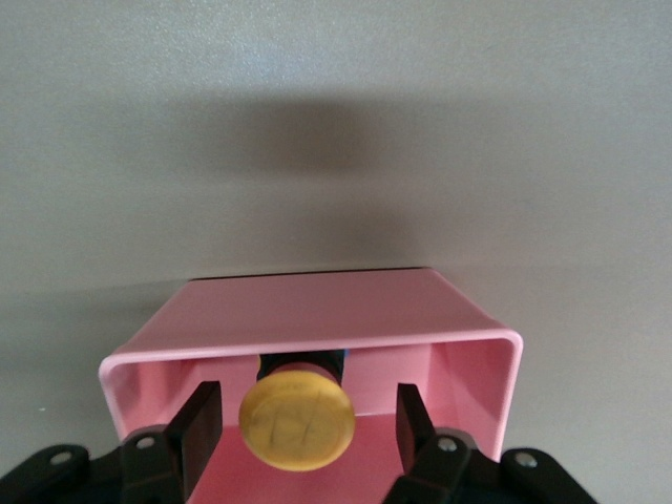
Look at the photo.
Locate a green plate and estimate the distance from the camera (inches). I can't spot any green plate.
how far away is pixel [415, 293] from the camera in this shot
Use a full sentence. The camera is separated from pixel [415, 293] by 6.9 inches.
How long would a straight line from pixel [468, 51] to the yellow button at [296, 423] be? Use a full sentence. The distance separating pixel [468, 51] and the yellow button at [296, 423] is roughly 6.4 inches.
